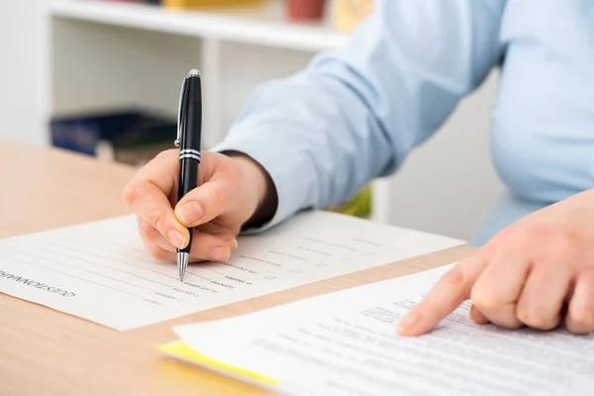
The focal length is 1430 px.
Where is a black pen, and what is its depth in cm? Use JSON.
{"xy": [189, 148], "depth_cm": 88.4}
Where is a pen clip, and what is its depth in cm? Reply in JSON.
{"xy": [180, 112], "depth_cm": 89.3}
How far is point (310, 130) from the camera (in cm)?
105.0
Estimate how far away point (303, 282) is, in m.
0.833
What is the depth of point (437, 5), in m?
1.144
